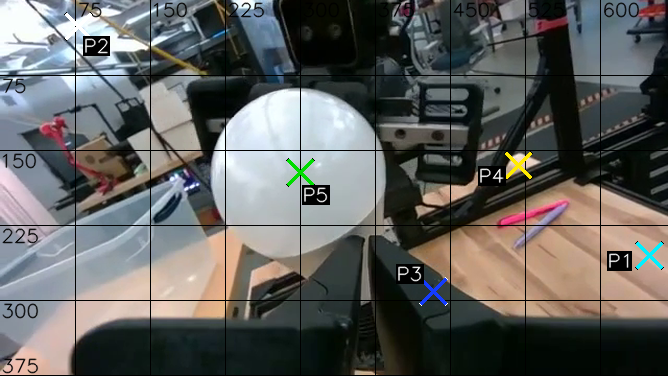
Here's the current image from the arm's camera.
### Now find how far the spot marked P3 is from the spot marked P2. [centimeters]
643.1 centimetres.

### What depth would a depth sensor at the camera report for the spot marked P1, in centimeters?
49.4 centimetres.

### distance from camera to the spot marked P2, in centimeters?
476.1 centimetres.

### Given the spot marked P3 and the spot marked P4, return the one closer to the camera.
The spot marked P3.

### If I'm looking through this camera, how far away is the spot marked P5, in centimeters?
12.0 centimetres.

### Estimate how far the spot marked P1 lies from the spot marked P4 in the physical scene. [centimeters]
36.7 centimetres.

